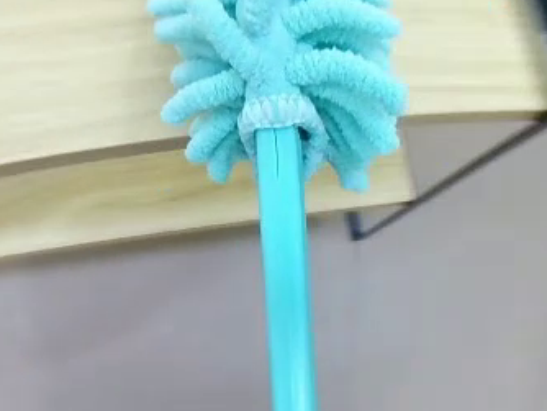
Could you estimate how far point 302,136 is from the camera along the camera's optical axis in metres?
0.13

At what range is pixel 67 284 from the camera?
1.696ft

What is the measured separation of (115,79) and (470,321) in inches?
18.12

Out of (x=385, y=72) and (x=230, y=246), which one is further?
(x=230, y=246)

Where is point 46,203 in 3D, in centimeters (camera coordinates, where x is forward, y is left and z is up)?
(37.1, 14.7, 0.4)

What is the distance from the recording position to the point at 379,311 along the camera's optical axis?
0.55 metres

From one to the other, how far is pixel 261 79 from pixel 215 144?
0.02 meters

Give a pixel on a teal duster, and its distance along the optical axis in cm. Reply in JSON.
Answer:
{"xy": [277, 20], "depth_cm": 12.7}

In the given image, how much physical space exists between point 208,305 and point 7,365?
196 millimetres

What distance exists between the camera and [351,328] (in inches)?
21.29

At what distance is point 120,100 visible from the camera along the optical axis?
20.3 cm

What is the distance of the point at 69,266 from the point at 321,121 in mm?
443

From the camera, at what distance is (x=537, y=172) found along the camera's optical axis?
603 millimetres

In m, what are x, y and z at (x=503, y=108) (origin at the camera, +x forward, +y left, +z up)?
(0.220, -0.089, 0.040)

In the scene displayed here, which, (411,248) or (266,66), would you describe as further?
(411,248)

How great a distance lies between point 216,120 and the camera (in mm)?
137

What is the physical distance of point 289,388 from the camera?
0.12 m

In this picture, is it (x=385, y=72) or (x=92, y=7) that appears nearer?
(x=385, y=72)
